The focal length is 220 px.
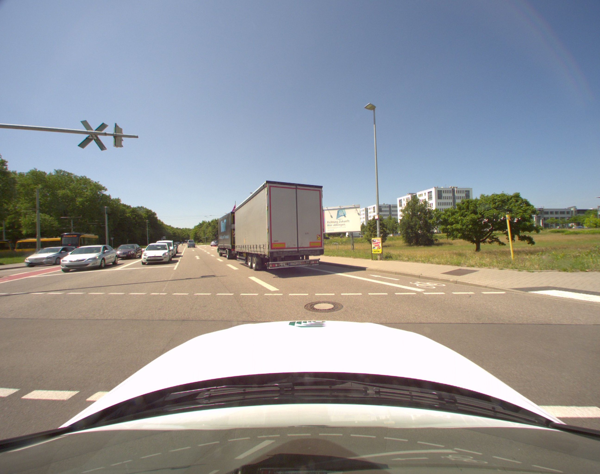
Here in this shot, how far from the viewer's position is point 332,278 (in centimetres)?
844

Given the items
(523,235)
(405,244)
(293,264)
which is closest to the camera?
(293,264)

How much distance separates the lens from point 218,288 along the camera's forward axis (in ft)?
23.4

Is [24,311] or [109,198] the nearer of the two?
[24,311]

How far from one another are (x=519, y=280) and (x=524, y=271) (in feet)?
4.25

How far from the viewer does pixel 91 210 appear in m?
66.1

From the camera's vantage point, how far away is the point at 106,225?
69442 millimetres

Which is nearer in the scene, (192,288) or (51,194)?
(192,288)

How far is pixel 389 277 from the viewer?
821cm

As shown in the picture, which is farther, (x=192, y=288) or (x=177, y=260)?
(x=177, y=260)

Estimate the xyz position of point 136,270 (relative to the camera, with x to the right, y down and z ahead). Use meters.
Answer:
(-9.36, 1.94, 12.51)

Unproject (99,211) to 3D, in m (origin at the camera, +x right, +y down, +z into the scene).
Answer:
(-63.88, -7.41, 70.06)

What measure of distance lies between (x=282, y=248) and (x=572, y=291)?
309 inches

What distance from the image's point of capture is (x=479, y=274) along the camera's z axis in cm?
745

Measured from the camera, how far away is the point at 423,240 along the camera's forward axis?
5796 cm

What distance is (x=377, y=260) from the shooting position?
12.4 meters

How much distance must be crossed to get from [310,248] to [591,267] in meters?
9.09

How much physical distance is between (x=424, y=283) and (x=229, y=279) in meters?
6.82

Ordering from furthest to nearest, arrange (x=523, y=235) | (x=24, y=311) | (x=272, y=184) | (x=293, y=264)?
(x=523, y=235), (x=293, y=264), (x=272, y=184), (x=24, y=311)

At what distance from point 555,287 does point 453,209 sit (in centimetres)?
2356

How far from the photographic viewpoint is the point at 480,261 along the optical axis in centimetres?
889

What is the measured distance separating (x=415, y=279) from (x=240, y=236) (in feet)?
32.2

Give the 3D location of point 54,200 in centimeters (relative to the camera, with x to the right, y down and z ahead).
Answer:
(-6731, -935, 6060)
